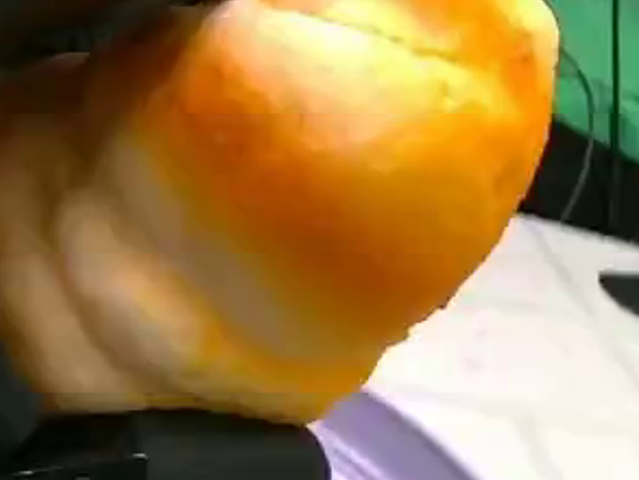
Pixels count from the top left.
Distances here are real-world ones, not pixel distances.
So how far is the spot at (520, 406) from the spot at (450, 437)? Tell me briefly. Approximately 2.0 inches.
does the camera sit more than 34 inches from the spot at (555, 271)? Nope.
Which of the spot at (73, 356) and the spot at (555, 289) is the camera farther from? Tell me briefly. The spot at (555, 289), by depth.
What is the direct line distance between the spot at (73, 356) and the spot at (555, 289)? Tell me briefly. Looks like 17.3 inches.
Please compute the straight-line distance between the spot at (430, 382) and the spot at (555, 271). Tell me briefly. Straight line: 7.1 inches.
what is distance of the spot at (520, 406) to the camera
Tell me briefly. Approximately 15.0 inches.
